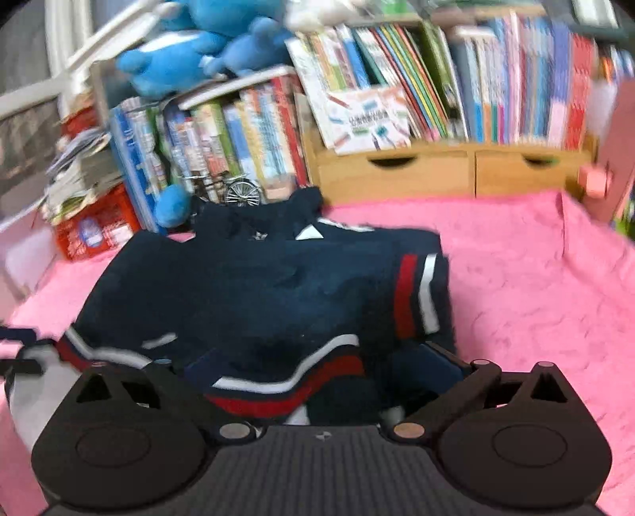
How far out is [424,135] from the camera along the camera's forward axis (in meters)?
0.406

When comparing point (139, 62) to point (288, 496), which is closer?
point (288, 496)

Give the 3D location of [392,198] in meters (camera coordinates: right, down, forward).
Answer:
(0.100, -0.110, 0.420)

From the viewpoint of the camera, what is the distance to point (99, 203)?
1.575 feet

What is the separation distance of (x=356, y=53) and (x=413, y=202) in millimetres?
254

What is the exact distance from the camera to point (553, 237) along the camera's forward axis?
284 millimetres

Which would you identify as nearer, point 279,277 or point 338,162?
point 279,277

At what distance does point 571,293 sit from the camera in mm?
211

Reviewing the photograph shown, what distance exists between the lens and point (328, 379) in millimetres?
183

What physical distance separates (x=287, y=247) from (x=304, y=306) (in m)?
0.106

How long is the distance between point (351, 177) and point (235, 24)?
323mm

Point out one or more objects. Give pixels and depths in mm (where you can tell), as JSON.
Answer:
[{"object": "pink box", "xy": [611, 158]}, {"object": "red box", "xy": [95, 226], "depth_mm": 523}, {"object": "striped sleeve", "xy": [416, 297], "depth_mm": 216}, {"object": "jacket", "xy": [254, 293], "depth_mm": 270}]

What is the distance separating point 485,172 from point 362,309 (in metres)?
0.305

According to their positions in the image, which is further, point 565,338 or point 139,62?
point 139,62

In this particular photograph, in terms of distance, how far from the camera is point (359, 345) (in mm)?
199

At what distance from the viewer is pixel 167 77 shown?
37.3 cm

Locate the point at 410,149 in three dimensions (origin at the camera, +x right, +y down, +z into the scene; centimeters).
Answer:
(12.1, -17.5, 38.3)

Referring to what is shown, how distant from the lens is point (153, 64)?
34.8 centimetres
